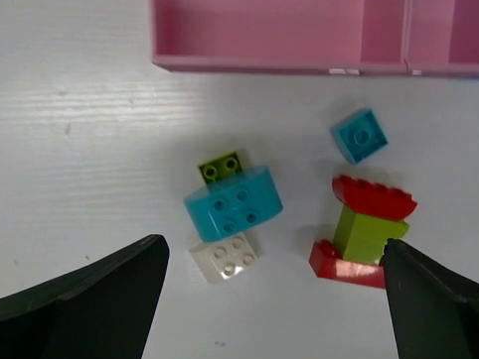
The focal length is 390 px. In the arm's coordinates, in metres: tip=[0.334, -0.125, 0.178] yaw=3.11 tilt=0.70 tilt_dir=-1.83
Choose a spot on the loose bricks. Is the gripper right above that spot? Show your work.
Loose bricks: at (233, 205)
Going straight down, the gripper lands at: (246, 194)
Offset right in the picture ≈ -0.009 m
Offset up in the picture ≈ -0.007 m
Picture right, in the arm's axes = (cos(yaw), sin(yaw)) = (cos(3.11), sin(3.11)) = (-1.000, 0.032)
Picture up, in the arm's axes = (-sin(yaw), cos(yaw)) = (-0.032, -1.000)
Move = offset right × picture right + offset up × picture up = -0.009 × (-1.000, 0.032) + (-0.007) × (-0.032, -1.000) = (0.009, 0.007) m
Target = tip + move = (0.334, -0.125) + (0.009, 0.007) = (0.343, -0.118) m
Distance to move = √(0.009² + 0.007²) = 0.011 m
Lined up (within 0.02 m)? 0.011 < 0.02, so yes
